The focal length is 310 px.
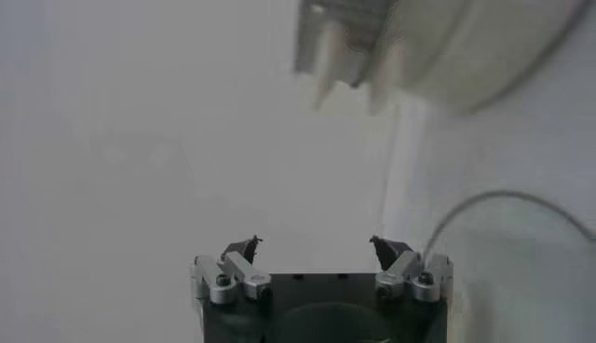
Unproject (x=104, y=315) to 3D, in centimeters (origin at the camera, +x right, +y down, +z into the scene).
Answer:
(-35.7, 25.6, 56.1)

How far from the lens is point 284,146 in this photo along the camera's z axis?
629mm

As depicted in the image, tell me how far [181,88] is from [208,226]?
0.279 metres

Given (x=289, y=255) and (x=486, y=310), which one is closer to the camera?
(x=486, y=310)

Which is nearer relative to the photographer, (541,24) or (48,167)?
(541,24)

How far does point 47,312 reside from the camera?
54.8cm

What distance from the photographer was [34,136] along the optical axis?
0.564 metres

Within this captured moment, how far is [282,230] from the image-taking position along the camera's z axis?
0.619m

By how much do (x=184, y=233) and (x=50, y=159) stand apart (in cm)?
28.0

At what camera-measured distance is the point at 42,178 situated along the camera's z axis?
0.561 meters

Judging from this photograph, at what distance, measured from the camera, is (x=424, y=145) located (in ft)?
1.526

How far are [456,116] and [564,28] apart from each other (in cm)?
15.0

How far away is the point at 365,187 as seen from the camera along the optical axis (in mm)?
643

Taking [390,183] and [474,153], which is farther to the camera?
[390,183]

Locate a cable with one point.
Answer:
[504,194]

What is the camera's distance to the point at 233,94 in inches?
24.41

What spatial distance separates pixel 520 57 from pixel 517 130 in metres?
0.061

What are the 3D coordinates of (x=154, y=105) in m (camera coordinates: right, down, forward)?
(-0.281, -0.138, 0.597)
